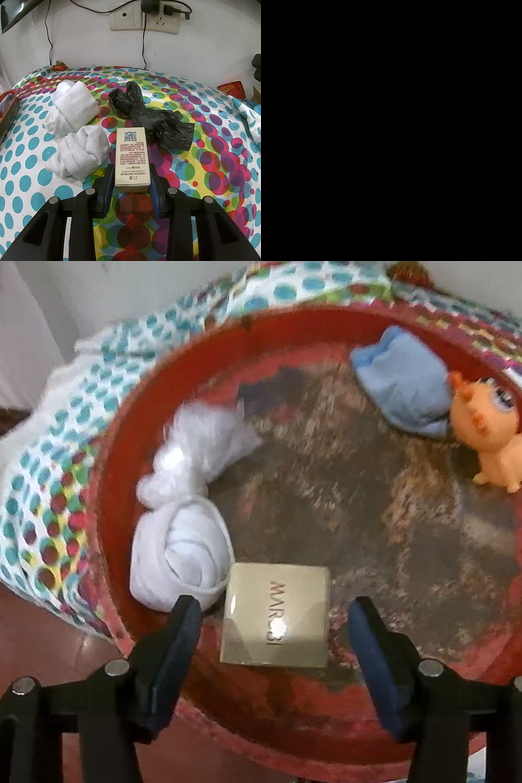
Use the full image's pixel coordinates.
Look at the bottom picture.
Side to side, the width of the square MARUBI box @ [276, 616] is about 4.4cm.
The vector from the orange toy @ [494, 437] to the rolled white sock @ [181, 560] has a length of 18.5cm.
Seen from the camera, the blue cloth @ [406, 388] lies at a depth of 20.6cm.
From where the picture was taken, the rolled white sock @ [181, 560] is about 14.1cm away.
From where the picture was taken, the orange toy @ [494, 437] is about 16.5cm away.
